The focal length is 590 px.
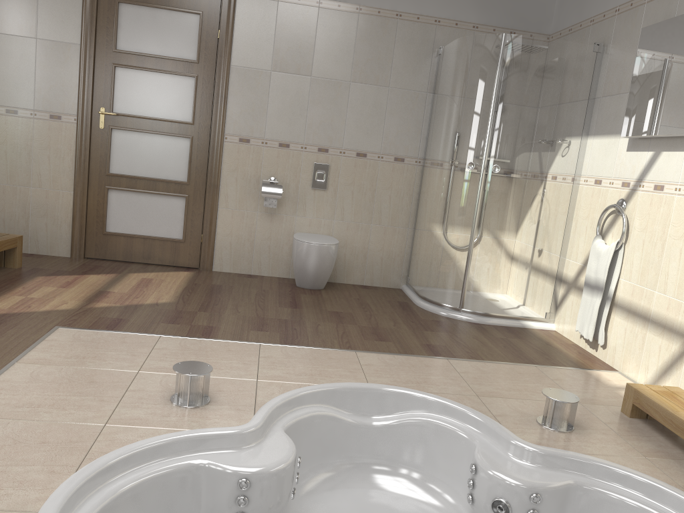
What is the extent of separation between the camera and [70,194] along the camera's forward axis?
4.45 metres

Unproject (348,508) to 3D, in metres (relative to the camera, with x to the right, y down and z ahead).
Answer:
(0.03, 1.02, 2.39)

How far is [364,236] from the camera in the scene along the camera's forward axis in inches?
187

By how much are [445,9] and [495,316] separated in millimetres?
2358

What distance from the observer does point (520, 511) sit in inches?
81.8

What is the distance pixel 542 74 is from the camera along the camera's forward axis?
3808 millimetres

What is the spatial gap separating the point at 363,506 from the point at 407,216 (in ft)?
9.00

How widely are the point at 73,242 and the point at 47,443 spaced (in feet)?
9.69

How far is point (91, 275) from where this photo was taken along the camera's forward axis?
13.3 ft

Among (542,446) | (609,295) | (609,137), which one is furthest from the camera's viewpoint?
(609,137)

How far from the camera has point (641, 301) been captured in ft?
10.5

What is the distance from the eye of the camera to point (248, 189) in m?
4.59

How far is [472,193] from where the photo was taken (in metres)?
3.99

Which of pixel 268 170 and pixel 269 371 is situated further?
pixel 268 170

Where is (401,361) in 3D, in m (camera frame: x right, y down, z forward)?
(0.30, 0.54, 3.04)

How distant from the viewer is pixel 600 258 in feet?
11.5

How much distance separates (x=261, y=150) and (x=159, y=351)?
218cm

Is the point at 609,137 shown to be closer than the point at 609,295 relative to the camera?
No

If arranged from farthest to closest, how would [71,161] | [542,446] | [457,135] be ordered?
[71,161] → [457,135] → [542,446]

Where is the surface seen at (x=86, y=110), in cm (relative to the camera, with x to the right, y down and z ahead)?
(-188, -107, 435)

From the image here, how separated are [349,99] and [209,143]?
3.68 feet

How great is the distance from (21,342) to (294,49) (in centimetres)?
284

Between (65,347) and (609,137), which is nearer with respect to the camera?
(65,347)
